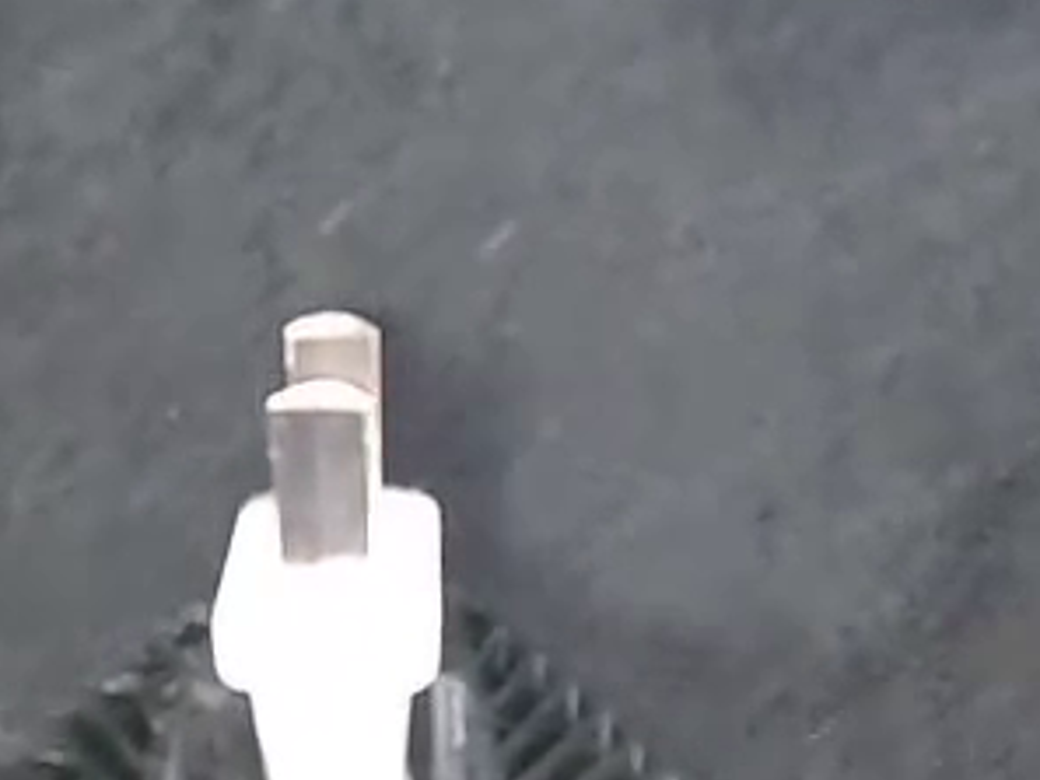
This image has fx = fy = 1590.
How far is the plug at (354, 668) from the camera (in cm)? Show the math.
Physical span ~ 1.6 cm
Edges: (216, 662), (440, 672)
Span in the image = sqrt((440 - 216)**2 + (672 - 662)**2) = 224 px
Depth = focal length * physical span / span in the image = 1590 * 1.6 / 224 = 11.4 cm
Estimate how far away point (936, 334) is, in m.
0.115
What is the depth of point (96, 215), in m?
0.109
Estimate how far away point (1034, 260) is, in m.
0.114
